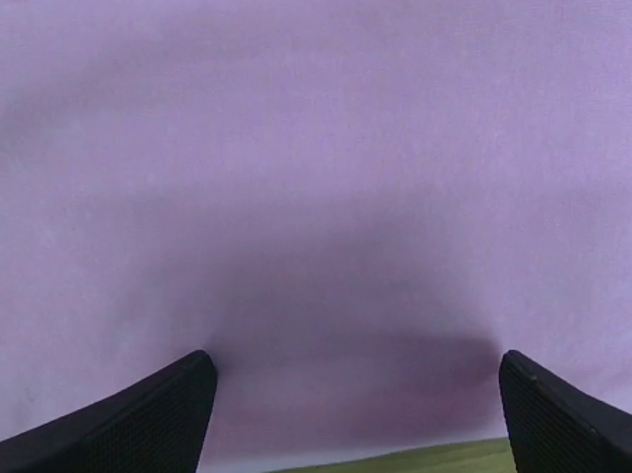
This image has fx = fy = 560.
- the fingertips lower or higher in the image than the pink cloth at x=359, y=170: lower
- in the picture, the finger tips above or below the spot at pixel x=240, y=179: below
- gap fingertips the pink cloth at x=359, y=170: 5.1 centimeters
